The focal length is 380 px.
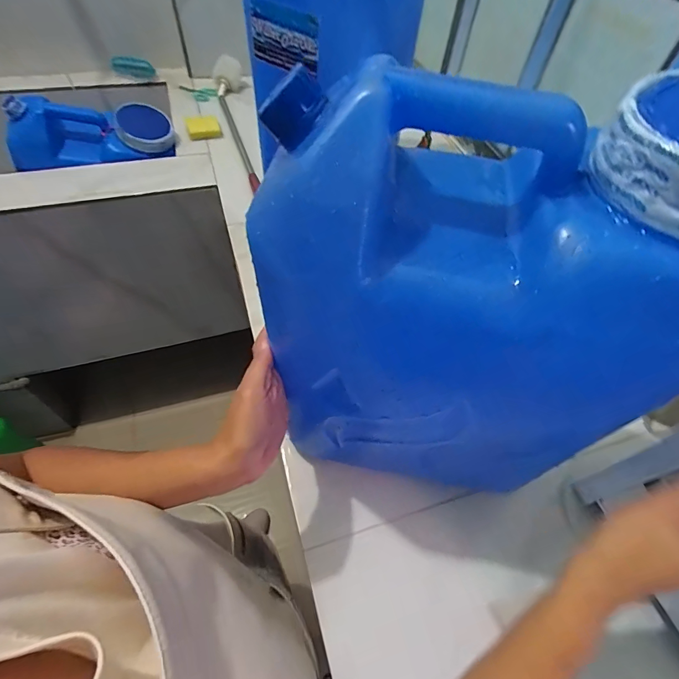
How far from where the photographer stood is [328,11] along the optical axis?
0.518m

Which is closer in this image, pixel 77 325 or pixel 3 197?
pixel 3 197

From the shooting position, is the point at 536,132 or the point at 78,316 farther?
the point at 78,316

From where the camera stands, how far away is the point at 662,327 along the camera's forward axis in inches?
8.14

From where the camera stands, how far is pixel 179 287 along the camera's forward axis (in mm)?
1038

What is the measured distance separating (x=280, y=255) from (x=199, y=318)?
3.221 ft

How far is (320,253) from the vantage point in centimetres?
21.9

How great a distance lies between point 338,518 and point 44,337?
0.955 metres

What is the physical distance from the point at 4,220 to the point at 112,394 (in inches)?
23.18

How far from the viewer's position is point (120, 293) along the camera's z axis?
988mm

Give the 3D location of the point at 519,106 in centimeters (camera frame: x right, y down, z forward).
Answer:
(9.8, -12.7, 20.9)

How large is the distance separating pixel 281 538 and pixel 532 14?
1518 mm

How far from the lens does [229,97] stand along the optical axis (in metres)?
1.023

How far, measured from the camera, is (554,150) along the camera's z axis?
22.2 centimetres

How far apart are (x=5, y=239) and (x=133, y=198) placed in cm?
26.7

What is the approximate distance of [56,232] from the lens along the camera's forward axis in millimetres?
789

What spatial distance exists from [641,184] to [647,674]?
49.2 centimetres

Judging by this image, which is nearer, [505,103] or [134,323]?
[505,103]

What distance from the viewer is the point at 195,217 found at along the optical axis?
87.2 cm

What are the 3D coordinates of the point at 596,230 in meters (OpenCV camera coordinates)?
(0.137, -0.058, 0.205)

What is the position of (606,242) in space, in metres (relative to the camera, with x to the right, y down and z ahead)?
(0.139, -0.051, 0.200)

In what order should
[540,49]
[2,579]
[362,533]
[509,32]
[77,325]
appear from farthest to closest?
[77,325]
[509,32]
[540,49]
[362,533]
[2,579]

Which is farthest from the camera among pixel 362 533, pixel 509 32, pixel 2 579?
pixel 509 32
